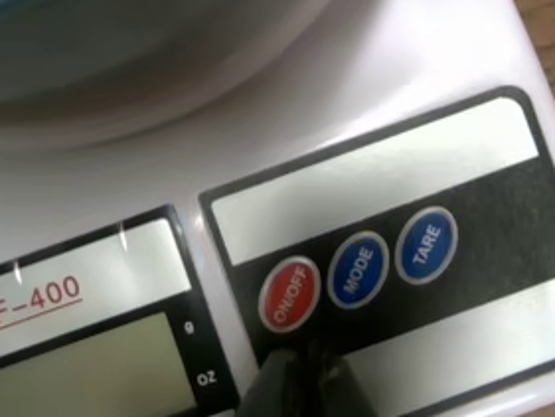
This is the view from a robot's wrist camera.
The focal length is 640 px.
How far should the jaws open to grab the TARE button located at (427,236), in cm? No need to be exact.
roughly 1 cm

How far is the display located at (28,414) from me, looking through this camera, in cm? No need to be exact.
The camera is 12 cm from the display located at (28,414).

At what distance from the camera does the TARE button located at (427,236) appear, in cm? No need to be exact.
Maybe 13 cm.

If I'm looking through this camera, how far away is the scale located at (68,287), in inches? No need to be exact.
Its depth is about 5 in.

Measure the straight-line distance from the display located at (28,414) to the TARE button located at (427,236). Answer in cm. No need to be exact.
I get 9 cm.

